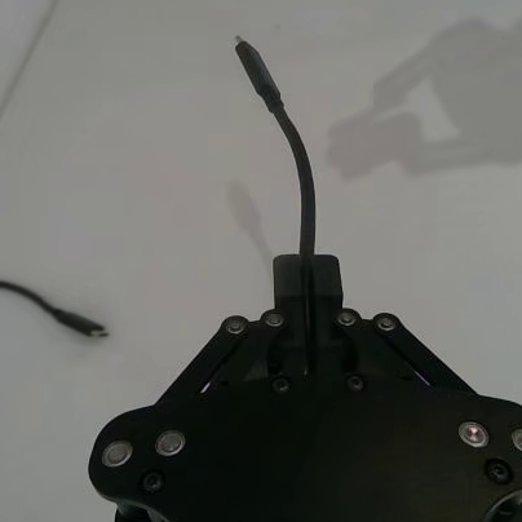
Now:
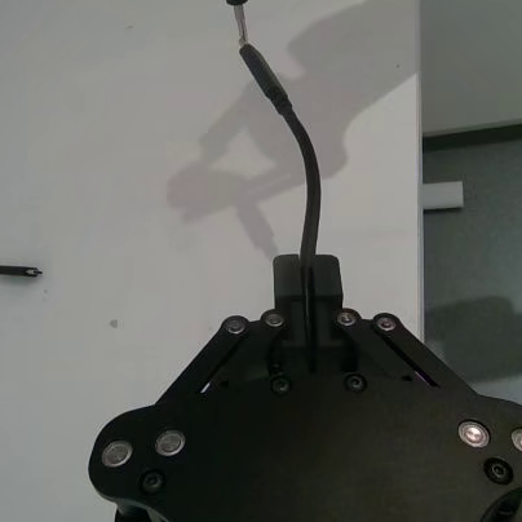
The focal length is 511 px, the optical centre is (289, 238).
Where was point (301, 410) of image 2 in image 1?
on the gripper
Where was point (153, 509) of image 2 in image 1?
on the gripper
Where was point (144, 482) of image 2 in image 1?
on the gripper
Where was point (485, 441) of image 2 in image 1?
on the gripper
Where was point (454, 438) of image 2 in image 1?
on the gripper
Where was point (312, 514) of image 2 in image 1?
on the gripper
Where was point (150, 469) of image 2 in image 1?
on the gripper
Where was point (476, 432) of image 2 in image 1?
on the gripper
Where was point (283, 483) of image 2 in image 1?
on the gripper
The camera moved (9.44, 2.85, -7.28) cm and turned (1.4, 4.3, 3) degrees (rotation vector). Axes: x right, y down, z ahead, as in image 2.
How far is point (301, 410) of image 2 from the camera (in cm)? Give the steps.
In image 1: it moves with the camera, so can't triangulate
Estimated depth ≈ 10.7 cm
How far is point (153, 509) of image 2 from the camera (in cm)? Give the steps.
In image 1: it moves with the camera, so can't triangulate
Estimated depth ≈ 9.2 cm
